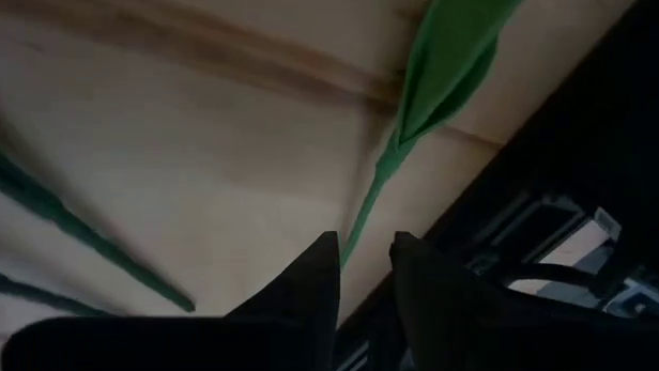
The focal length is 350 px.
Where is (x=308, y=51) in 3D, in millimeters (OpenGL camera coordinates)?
(-6, 37, -95)

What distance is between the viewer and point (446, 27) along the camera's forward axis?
0.091 meters

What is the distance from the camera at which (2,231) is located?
11.1cm

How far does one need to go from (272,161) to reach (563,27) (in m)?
0.106

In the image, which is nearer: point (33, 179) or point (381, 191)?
point (33, 179)

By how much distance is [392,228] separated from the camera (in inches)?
6.63

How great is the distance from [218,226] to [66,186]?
5.0cm

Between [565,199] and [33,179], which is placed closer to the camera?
[33,179]

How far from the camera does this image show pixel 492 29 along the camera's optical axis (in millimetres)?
87

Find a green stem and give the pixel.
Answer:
(412, 119)

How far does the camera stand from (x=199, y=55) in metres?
0.089

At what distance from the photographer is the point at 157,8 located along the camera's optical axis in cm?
7.9

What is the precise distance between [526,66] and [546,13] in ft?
0.059

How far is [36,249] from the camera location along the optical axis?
120 mm

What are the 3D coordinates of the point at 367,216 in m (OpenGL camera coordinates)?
(0.017, -0.014, -0.153)

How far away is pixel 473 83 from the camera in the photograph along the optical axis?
0.097 meters

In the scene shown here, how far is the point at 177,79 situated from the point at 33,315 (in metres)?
0.130

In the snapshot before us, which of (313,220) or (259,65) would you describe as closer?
(259,65)
